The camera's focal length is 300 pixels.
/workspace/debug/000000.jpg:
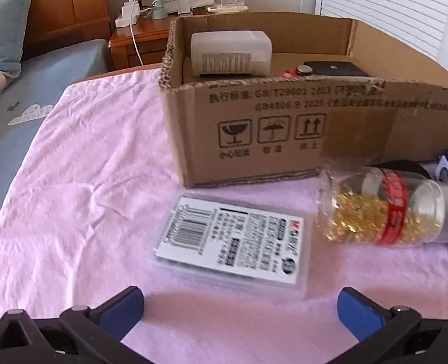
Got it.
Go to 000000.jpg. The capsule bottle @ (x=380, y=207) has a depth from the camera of 5.5 inches.
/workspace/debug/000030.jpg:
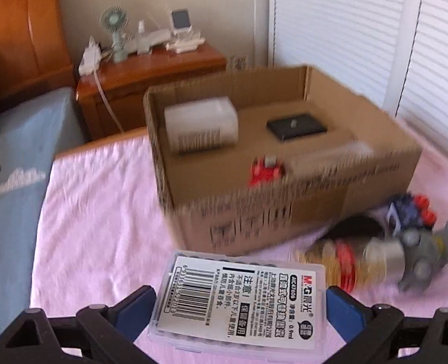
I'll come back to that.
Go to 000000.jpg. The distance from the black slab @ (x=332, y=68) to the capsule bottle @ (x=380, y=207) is 8.9 inches.
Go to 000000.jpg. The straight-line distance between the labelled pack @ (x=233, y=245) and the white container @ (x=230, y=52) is 8.2 inches.
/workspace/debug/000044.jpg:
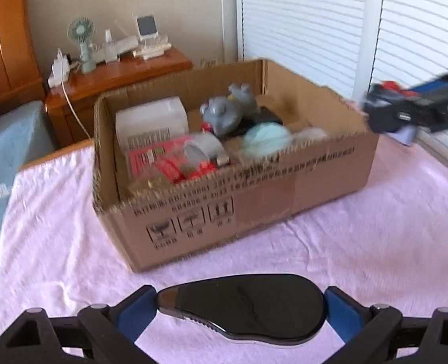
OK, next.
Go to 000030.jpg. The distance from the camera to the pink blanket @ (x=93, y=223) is 11.8 inches.
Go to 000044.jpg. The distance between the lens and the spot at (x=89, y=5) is 36.4 inches.
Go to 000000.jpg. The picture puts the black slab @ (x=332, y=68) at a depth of 12.1 inches.
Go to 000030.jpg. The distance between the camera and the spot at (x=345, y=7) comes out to 28.6 inches.
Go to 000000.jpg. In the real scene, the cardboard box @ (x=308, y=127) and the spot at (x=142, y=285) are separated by 5.4 inches, point to point.
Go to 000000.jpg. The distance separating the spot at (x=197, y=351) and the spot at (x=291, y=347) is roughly 1.8 inches.
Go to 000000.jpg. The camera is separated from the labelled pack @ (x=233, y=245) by 6.2 inches.
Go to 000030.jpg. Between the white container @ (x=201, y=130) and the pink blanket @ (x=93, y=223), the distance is 6.2 inches.
